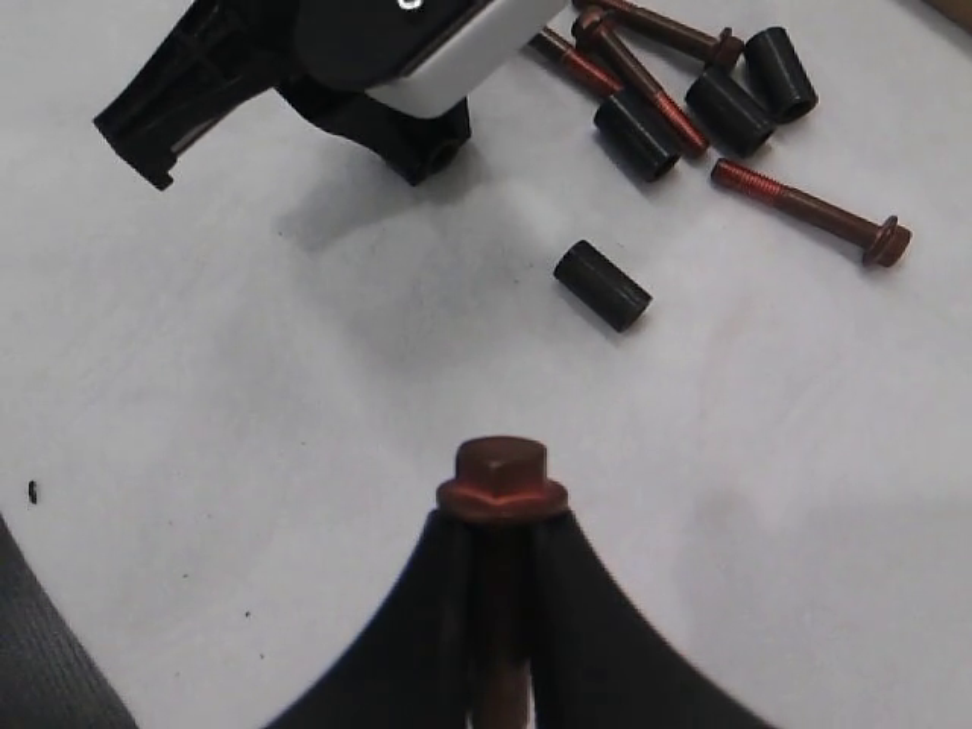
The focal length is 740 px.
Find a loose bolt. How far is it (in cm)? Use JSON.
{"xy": [814, 213], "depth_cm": 27.9}
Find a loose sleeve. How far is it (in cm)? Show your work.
Location: (602, 284)
Endpoints: (564, 253), (639, 318)
Apparent size = √((639 − 564)² + (318 − 253)²) = 99 px
Actual size ≈ 3.5 cm
Distance from the camera = focal length × actual size / apparent size = 740 × 3.5 / 99 = 26.2 cm
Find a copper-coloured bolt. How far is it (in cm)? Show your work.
Location: (503, 474)
Endpoints: (447, 481), (553, 481)
Apparent size = 553 − 447 = 106 px
Actual size ≈ 1.6 cm
Distance from the camera = focal length × actual size / apparent size = 740 × 1.6 / 106 = 11.2 cm
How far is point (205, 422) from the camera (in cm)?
26.8
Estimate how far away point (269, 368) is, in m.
0.27
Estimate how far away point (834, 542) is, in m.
0.25
